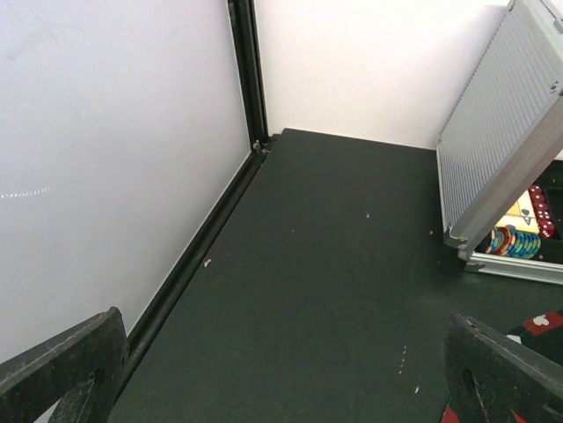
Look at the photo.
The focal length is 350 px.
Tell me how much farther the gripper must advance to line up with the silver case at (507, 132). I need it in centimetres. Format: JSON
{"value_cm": 24.6}

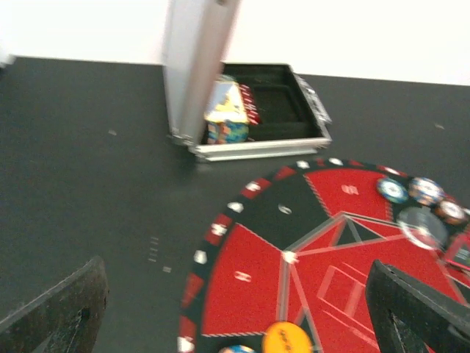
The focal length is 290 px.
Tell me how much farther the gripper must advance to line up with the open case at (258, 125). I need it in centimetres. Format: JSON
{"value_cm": 37.2}

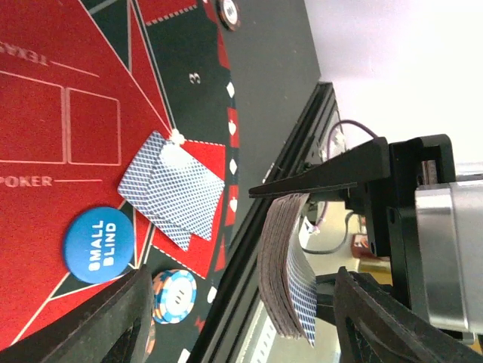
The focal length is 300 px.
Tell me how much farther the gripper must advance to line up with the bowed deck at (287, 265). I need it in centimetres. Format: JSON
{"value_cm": 2.3}

